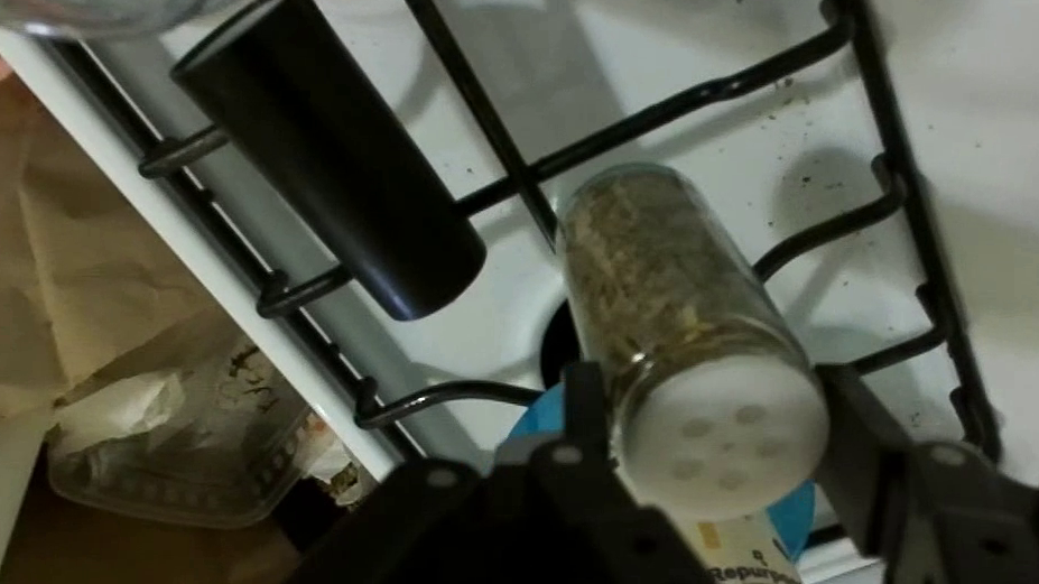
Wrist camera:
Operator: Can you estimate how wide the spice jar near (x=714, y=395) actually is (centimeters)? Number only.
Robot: 3.7
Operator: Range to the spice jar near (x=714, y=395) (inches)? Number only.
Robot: 5.9
